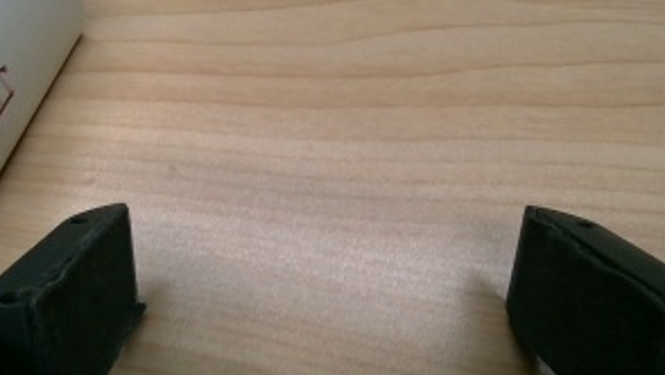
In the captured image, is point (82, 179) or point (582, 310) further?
point (82, 179)

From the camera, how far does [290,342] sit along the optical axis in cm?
9.7

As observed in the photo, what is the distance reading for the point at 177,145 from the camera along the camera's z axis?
0.389 ft

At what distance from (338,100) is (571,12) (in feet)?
0.257

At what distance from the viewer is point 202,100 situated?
12.6 cm

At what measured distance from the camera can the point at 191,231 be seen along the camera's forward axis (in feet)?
0.352

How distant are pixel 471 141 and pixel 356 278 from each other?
0.157 ft

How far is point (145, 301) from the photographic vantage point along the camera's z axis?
98 millimetres

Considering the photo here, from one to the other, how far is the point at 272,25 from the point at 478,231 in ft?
0.264

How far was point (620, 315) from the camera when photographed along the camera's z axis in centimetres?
6.8

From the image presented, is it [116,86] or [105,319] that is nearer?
[105,319]

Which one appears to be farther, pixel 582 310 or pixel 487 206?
pixel 487 206

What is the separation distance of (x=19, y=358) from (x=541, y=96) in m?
0.132

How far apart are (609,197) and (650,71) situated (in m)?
0.047

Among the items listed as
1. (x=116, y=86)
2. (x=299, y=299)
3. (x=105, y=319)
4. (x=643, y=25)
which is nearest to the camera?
(x=105, y=319)

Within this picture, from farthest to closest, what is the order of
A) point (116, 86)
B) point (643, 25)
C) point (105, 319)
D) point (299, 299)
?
point (643, 25)
point (116, 86)
point (299, 299)
point (105, 319)

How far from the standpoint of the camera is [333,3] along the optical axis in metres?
0.149

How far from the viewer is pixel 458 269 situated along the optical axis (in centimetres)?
10.9

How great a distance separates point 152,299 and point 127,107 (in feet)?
0.174

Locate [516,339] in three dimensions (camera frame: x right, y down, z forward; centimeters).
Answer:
(3.7, 3.1, 10.2)

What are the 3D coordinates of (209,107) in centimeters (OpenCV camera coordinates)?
(-3.2, -2.1, 12.5)

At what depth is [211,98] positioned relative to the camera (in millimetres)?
127

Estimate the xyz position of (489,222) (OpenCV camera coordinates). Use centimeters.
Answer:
(3.5, 0.8, 11.6)
